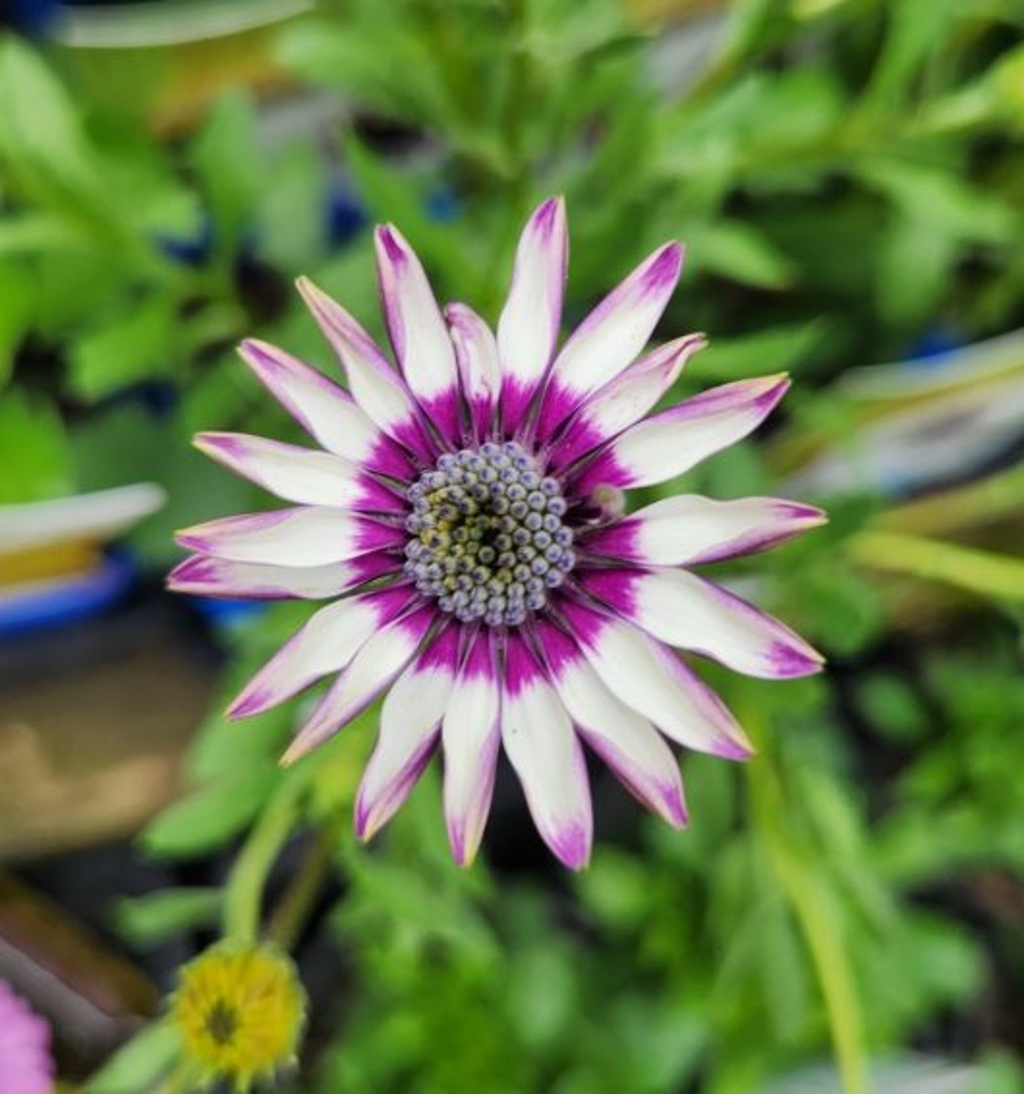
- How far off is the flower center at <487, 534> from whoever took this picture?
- I'd say 7.7 inches.
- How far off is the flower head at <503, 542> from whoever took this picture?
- I'd say 7.6 inches.
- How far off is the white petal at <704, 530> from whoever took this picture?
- I'd say 7.1 inches.
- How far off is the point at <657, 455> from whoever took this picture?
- I'd say 7.2 inches.
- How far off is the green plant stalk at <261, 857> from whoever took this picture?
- I'd say 9.2 inches.
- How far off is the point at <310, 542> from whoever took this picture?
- I'd say 7.1 inches.
